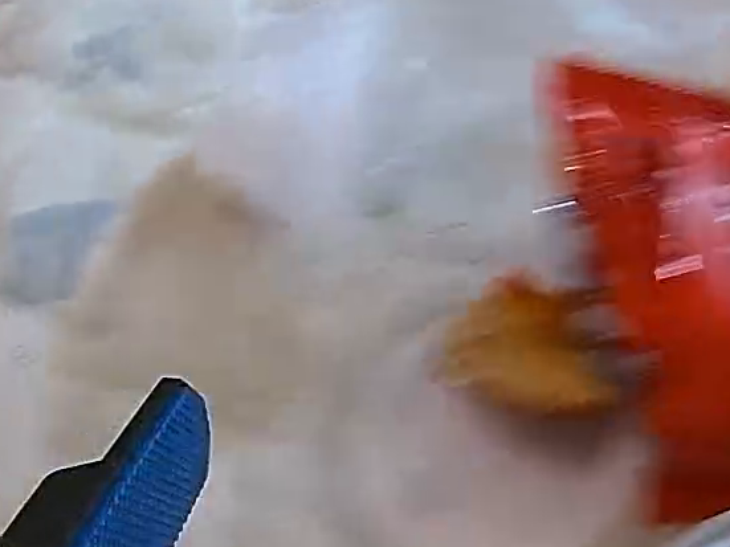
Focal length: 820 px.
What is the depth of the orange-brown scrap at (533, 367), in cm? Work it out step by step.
Physical span ≈ 2.9 cm
Edges: (516, 413), (560, 295)
Span in the image = √((560 - 516)² + (413 - 295)²) = 126 px
Depth = focal length · physical span / span in the image = 820 · 2.9 / 126 = 18.9 cm
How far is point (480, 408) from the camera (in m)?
0.196
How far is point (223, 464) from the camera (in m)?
0.199
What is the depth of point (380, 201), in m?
0.245
